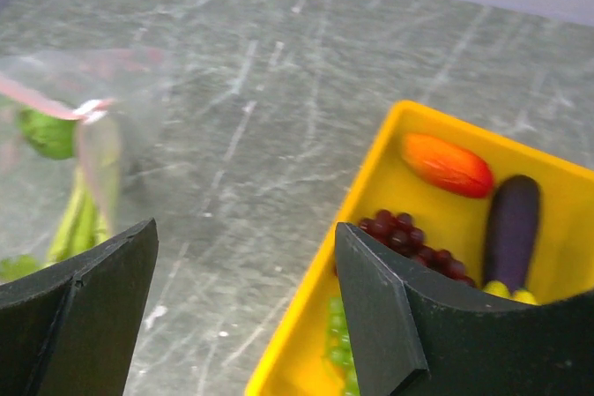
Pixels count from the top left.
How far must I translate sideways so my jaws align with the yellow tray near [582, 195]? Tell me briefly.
Estimate: 355 mm to the right.

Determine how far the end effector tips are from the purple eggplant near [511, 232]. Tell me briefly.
approx 368 mm

